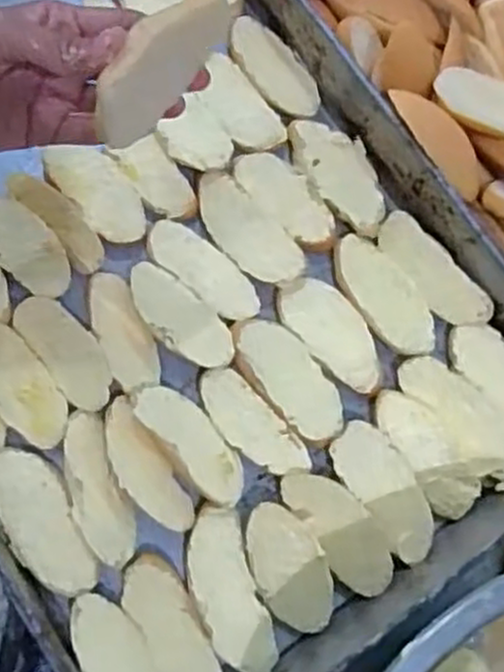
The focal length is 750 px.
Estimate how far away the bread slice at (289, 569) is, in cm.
46.1
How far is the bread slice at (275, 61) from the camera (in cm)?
55.3
